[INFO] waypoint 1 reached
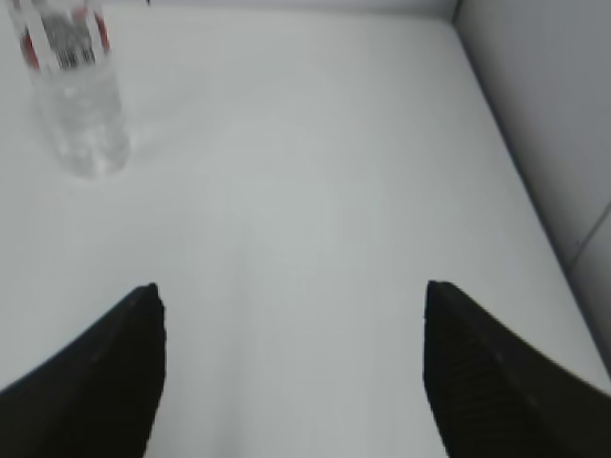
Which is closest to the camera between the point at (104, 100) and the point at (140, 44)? The point at (104, 100)
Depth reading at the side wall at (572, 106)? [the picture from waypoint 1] 504 millimeters
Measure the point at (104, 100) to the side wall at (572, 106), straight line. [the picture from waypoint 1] 414 millimeters
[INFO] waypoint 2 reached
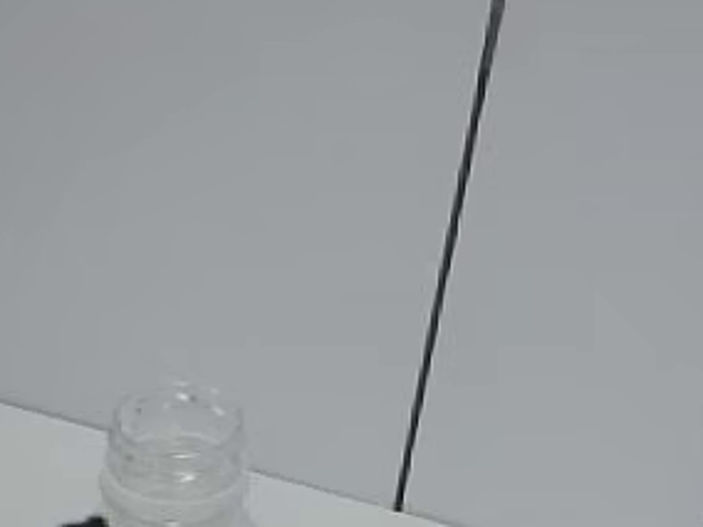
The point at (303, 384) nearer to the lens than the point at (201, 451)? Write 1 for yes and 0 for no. 0
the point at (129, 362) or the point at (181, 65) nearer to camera The point at (181, 65)
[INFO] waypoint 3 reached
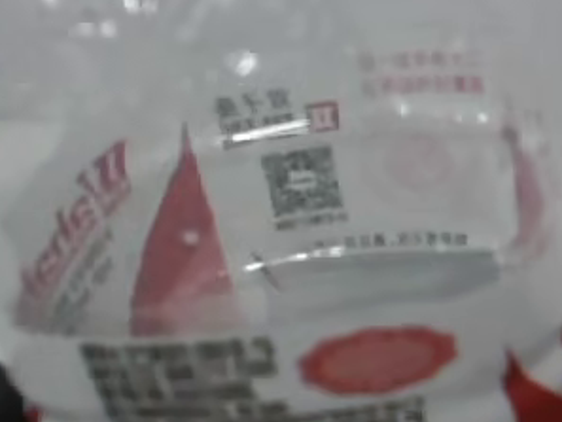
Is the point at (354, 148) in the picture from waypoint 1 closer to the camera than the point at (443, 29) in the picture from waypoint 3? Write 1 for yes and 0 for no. 0
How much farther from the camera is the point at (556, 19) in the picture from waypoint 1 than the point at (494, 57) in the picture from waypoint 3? 174 millimeters
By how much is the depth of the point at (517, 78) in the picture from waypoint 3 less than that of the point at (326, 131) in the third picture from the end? 181 millimeters
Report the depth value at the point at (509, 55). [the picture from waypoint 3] 347 millimeters
